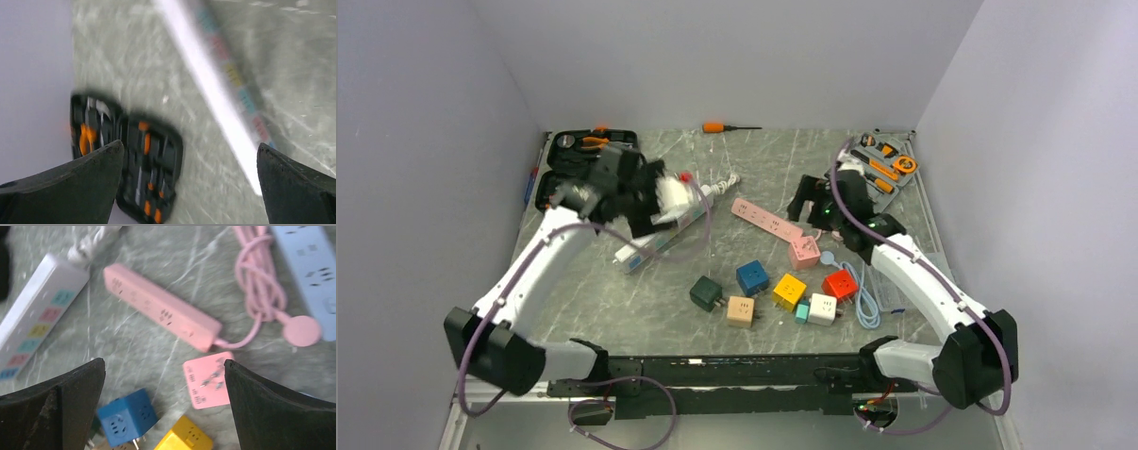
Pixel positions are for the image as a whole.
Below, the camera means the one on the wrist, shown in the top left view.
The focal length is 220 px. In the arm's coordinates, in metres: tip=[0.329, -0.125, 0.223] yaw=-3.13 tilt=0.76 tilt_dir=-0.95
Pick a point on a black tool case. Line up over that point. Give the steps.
Black tool case: at (151, 170)
Where the gripper would land: (264, 97)
Gap right in the picture ≈ -0.210 m
Gap up in the picture ≈ -0.171 m
Picture right, in the arm's axes = (cos(yaw), sin(yaw)) = (cos(-3.13), sin(-3.13)) = (-1.000, -0.012)
Picture up, in the arm's axes = (-sin(yaw), cos(yaw)) = (0.012, -1.000)
Move = gap right × picture right + gap up × picture up = -0.210 × (-1.000, -0.012) + (-0.171) × (0.012, -1.000) = (0.208, 0.174) m
Target = tip + move = (0.329, -0.125) + (0.208, 0.174) = (0.537, 0.049) m
Length of the move = √(0.208² + 0.174²) = 0.271 m
Lined up to begin with (within 0.02 m)? 0.271 ≥ 0.02, so no
